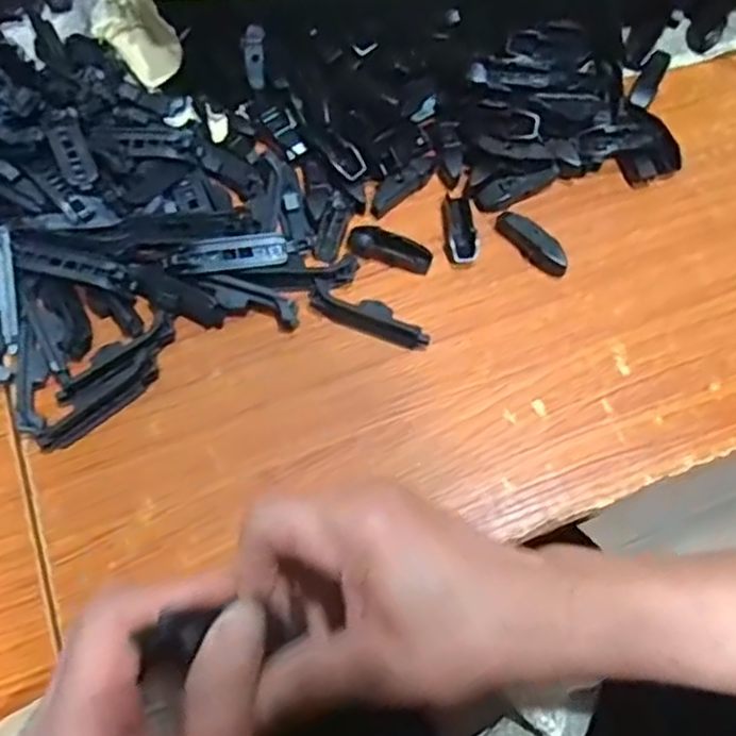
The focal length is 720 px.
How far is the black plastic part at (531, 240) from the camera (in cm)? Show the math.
Edge pixels: (497, 216), (566, 271)
Actual size ~ 5.5 cm
Size in pixels = sqrt((566 - 497)**2 + (271 - 216)**2) = 88 px
Distance from the camera = focal length * actual size / size in pixels = 720 * 5.5 / 88 = 45.0 cm
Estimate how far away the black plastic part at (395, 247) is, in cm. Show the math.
Edge pixels: (348, 236), (432, 261)
Actual size ~ 5.5 cm
Size in pixels = sqrt((432 - 348)**2 + (261 - 236)**2) = 88 px
Distance from the camera = focal length * actual size / size in pixels = 720 * 5.5 / 88 = 45.0 cm
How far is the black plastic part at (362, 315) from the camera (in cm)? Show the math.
Edge pixels: (309, 294), (430, 340)
Actual size ~ 7.7 cm
Size in pixels = sqrt((430 - 309)**2 + (340 - 294)**2) = 129 px
Distance from the camera = focal length * actual size / size in pixels = 720 * 7.7 / 129 = 43.0 cm
